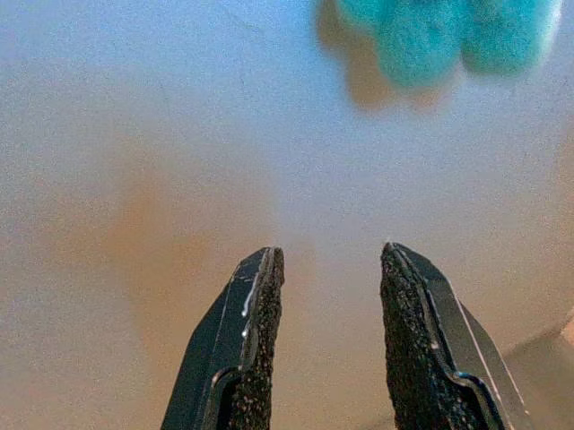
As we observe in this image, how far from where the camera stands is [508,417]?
3.33 inches

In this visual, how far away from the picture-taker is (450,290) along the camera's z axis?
0.078m

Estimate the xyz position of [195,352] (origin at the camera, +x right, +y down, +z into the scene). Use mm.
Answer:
(-19, 28, 72)

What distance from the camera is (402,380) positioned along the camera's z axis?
0.267 ft

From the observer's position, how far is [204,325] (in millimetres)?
77

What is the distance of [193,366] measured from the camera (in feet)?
0.229

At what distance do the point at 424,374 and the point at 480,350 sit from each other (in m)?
0.011

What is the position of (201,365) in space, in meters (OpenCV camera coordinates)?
(-0.017, 0.029, 0.069)

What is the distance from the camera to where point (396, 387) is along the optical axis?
85 millimetres

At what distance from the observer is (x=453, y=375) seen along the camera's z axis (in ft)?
0.220

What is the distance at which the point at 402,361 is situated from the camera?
8.2 centimetres

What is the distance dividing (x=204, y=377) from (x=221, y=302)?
1.8 cm

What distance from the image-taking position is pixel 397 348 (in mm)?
85

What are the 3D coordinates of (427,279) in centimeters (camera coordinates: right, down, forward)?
(3.1, 1.5, 8.3)
